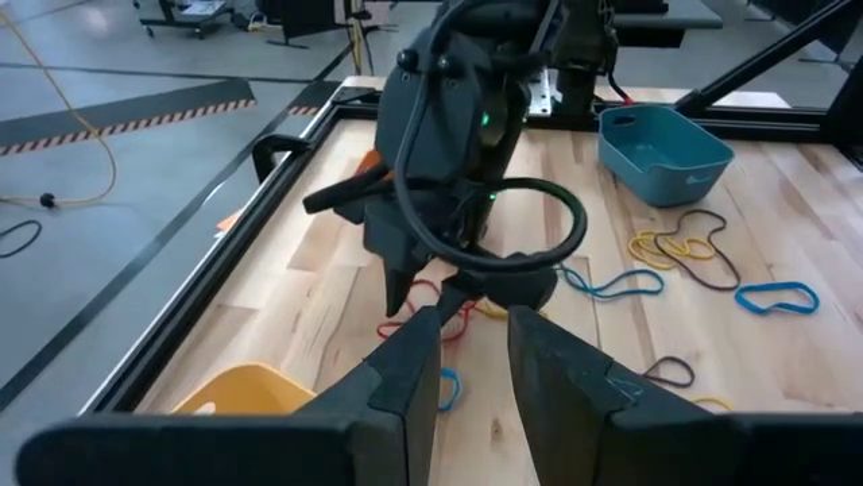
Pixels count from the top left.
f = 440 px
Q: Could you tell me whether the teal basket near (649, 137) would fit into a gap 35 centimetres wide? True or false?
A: True
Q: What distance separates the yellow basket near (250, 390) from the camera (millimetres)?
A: 300 millimetres
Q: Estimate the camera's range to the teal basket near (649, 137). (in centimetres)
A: 59.6 centimetres
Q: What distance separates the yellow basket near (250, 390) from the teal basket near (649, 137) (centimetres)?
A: 57.3 centimetres
